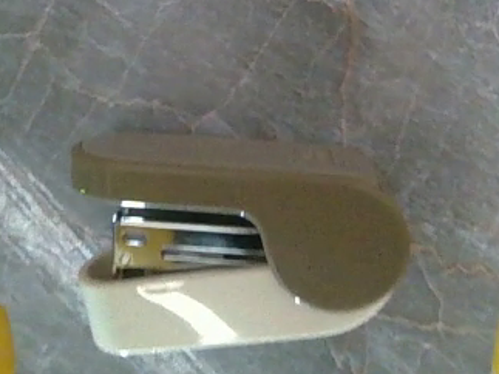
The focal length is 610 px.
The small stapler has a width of 0.040 meters.
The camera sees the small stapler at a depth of 0.116 meters.
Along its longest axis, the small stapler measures 0.056 meters.
